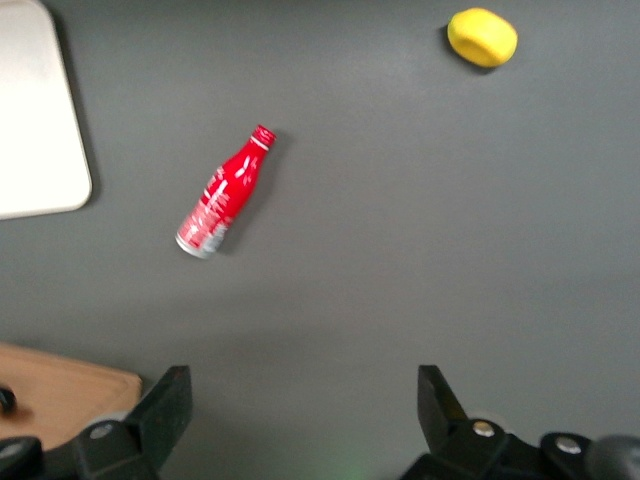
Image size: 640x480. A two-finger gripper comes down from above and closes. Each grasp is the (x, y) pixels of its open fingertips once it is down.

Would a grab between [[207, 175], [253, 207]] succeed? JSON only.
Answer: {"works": true}

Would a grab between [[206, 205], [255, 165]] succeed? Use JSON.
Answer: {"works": false, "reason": "too_narrow"}

